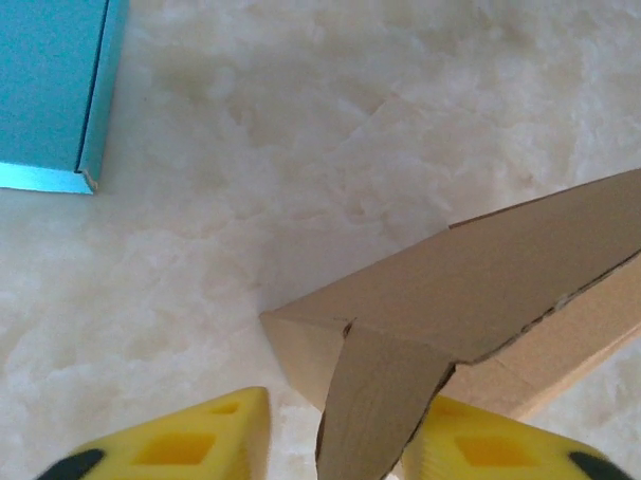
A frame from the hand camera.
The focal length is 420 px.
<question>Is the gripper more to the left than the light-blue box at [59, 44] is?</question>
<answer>No</answer>
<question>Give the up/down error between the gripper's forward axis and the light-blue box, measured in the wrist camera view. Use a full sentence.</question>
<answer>On the wrist cam picture, the light-blue box is away from where the fingers aim, vertically, by 0.077 m up.</answer>
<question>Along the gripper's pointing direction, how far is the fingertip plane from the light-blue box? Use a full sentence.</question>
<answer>The light-blue box lies ahead of the gripper tips, along the gripper axis, by 0.179 m.</answer>
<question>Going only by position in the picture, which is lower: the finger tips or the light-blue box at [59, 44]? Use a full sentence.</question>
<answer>In the picture, the finger tips appear lower than the light-blue box at [59, 44].</answer>
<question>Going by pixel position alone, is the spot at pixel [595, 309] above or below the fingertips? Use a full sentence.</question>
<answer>In the picture, the spot at pixel [595, 309] is above the fingertips.</answer>
